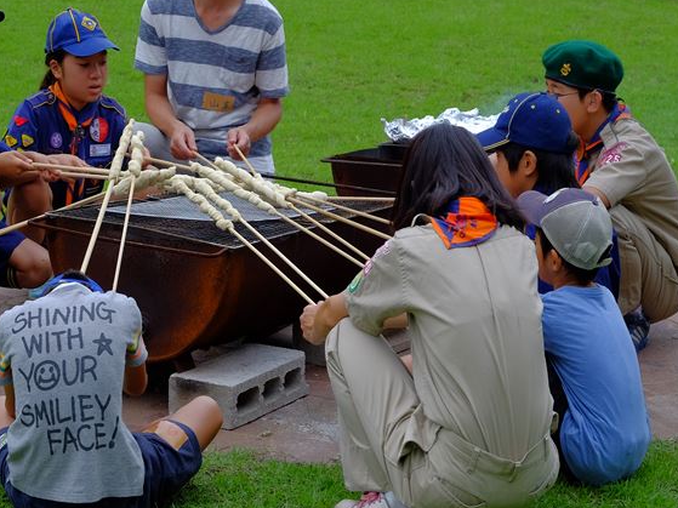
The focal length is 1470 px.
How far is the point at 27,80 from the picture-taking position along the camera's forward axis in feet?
30.7

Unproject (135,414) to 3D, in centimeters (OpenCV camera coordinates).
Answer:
(-69, 54, 498)

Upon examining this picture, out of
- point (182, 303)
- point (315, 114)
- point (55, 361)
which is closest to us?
point (55, 361)

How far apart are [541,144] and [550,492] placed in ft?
3.92

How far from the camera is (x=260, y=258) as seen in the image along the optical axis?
483cm

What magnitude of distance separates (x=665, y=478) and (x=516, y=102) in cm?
133

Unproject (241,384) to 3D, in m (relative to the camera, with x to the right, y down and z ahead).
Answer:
(-0.32, 0.43, 4.81)

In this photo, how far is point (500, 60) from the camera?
10.7m

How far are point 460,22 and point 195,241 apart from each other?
7717 mm

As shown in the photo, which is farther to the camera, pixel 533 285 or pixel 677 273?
pixel 677 273

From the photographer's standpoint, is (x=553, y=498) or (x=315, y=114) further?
(x=315, y=114)

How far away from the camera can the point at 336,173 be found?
238 inches

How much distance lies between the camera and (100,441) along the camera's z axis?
3852mm

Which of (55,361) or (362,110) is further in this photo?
(362,110)

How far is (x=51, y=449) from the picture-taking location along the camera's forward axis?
152 inches

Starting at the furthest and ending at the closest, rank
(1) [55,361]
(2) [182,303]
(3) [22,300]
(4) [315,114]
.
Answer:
(4) [315,114] → (3) [22,300] → (2) [182,303] → (1) [55,361]

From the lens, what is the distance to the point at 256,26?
6.03 metres

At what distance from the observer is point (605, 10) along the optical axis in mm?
13022

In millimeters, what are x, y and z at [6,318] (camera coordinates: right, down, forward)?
(-885, 171, 3909)

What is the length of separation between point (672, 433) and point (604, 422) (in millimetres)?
698

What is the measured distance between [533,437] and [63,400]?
4.02ft

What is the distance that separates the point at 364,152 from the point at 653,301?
4.55ft

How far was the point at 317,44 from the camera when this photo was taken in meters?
11.1
